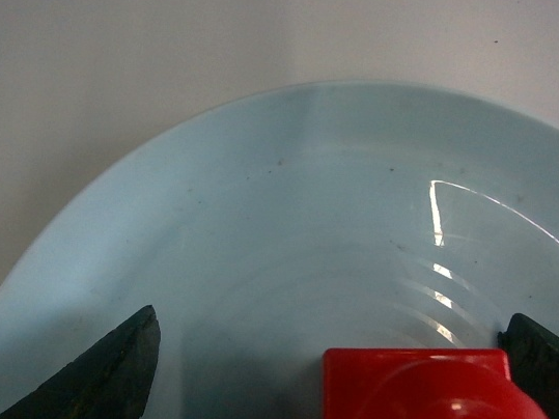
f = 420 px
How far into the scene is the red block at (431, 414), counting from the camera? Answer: approximately 6.0 cm
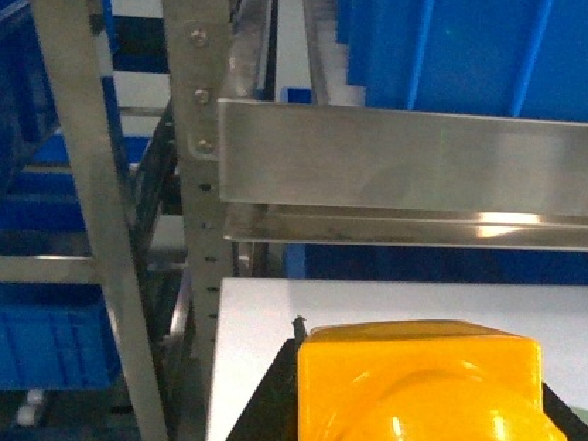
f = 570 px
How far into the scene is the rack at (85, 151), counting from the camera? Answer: approximately 48.6 cm
